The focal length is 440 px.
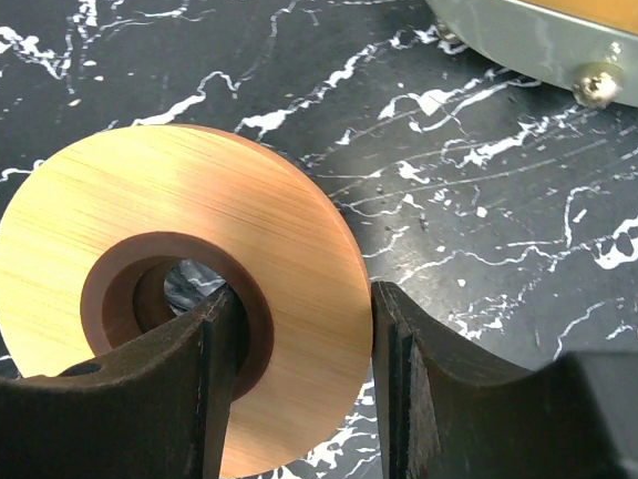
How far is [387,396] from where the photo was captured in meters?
0.11

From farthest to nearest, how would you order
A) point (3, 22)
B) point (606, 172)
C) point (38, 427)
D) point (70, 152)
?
point (3, 22)
point (606, 172)
point (70, 152)
point (38, 427)

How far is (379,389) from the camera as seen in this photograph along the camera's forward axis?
5.05 inches

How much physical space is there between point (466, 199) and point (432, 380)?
0.24 meters

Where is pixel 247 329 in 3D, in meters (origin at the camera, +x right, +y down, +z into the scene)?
(-0.022, 0.028, 0.135)

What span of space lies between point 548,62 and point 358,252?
0.18 metres

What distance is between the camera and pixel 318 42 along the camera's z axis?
28.6 centimetres

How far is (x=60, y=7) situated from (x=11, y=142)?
0.322 feet

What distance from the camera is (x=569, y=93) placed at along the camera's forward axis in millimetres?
277

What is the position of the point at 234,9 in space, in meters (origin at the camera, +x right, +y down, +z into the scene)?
(-0.056, -0.153, 0.289)

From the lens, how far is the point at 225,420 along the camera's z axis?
11.5 cm

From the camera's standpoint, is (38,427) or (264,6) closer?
(38,427)

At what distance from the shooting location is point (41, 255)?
0.432ft

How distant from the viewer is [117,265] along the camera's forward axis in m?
0.13

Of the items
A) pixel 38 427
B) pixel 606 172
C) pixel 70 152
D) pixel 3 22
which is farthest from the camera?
pixel 3 22

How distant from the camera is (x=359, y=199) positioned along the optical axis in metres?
0.29

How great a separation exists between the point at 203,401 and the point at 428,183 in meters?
0.23

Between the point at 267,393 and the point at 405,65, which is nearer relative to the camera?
the point at 267,393

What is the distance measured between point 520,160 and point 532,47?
0.08 metres

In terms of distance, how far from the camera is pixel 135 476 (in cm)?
6.5

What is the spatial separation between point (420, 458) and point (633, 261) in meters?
0.28

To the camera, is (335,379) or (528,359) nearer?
(335,379)

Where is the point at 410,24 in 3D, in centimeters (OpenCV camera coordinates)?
(6.0, -14.0, 28.1)
